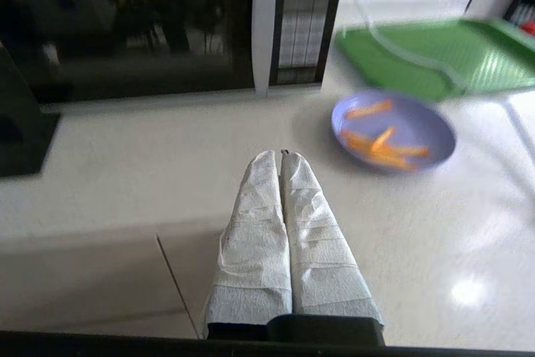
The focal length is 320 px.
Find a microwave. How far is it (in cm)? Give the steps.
Location: (98, 50)
Endpoints: (8, 53), (327, 53)
Apparent size = 327 − 8 = 319 px
True size ≈ 48.4 cm
Distance from the camera = focal length × true size ÷ apparent size = 320 × 48.4 ÷ 319 = 48.6 cm
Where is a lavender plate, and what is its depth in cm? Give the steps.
Location: (421, 128)
Endpoints: (332, 116), (454, 149)
Apparent size = √((454 − 332)² + (149 − 116)²) = 126 px
True size ≈ 19.2 cm
Distance from the camera = focal length × true size ÷ apparent size = 320 × 19.2 ÷ 126 = 48.8 cm
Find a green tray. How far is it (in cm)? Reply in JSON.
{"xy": [499, 58], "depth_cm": 66.6}
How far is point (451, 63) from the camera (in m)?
0.658
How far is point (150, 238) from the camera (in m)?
0.450
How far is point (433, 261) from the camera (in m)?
0.383
